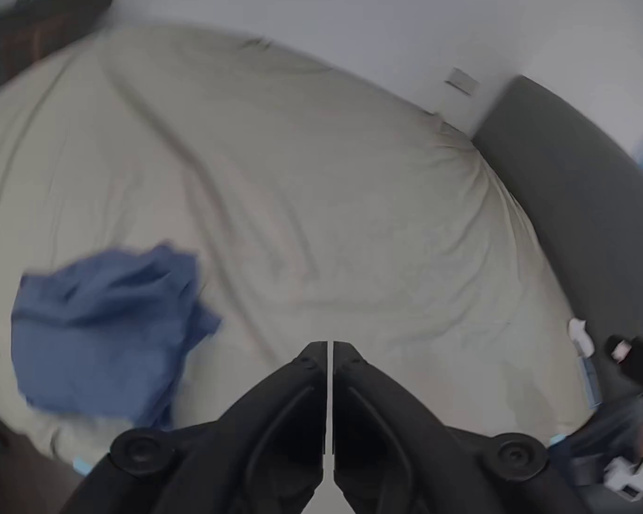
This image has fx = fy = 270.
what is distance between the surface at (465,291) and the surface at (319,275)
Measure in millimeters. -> Looks like 304mm.
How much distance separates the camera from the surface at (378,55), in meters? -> About 1.019m from the camera.
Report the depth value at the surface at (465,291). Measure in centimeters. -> The depth is 47.1cm.
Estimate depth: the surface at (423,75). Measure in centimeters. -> The depth is 107.2cm.
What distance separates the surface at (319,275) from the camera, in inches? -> The surface at (319,275) sits about 14.8in away.
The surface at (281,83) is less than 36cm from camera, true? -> No.
